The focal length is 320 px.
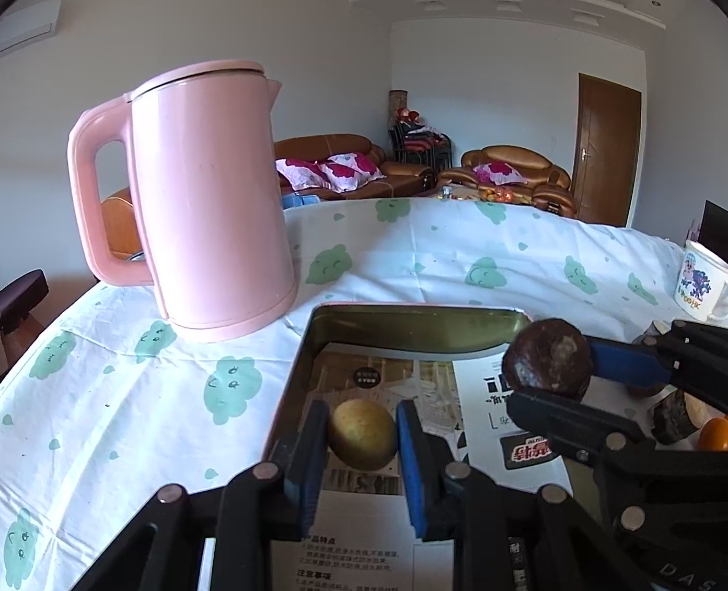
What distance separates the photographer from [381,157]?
11.695 feet

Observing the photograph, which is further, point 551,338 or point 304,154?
point 304,154

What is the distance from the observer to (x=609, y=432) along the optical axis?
0.070 meters

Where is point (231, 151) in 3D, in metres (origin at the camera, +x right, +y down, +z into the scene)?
(-0.098, -0.110, 0.208)

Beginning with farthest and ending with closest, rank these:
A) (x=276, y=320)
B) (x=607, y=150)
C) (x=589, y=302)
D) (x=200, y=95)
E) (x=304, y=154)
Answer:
(x=607, y=150) → (x=304, y=154) → (x=589, y=302) → (x=276, y=320) → (x=200, y=95)

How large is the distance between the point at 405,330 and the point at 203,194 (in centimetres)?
18.0

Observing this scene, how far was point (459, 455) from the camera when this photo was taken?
0.156 metres

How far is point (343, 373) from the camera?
0.700 ft

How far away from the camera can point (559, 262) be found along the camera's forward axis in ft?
1.196

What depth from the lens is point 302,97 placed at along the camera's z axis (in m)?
2.779

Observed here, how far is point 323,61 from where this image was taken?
9.235 feet

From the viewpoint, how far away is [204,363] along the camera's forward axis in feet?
0.742

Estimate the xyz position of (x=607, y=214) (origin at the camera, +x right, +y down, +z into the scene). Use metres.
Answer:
(3.175, -1.170, 3.219)

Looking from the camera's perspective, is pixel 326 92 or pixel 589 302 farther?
pixel 326 92

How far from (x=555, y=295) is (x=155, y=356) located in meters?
0.400

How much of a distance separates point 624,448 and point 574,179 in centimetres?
447.1

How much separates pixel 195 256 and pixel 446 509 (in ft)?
0.780

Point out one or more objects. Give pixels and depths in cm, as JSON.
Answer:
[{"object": "brown door", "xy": [608, 149], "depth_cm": 286.2}]
